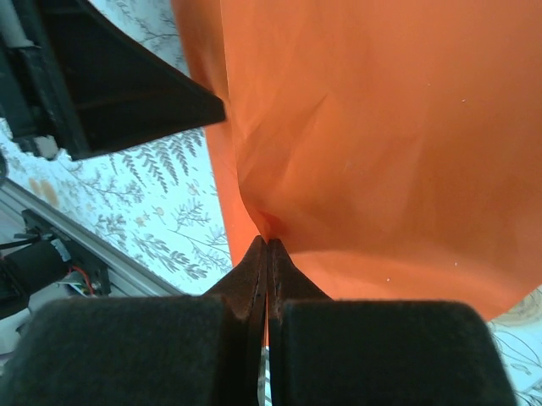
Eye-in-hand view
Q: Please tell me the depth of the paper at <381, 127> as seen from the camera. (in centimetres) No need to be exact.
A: About 16cm
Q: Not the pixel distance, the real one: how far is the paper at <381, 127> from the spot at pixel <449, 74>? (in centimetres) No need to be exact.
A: About 4cm
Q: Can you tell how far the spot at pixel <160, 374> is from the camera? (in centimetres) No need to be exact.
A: About 3cm
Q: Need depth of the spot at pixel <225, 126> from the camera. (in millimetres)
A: About 217mm
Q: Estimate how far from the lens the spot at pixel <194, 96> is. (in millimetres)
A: About 188mm
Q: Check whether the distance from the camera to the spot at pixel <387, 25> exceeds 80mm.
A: Yes
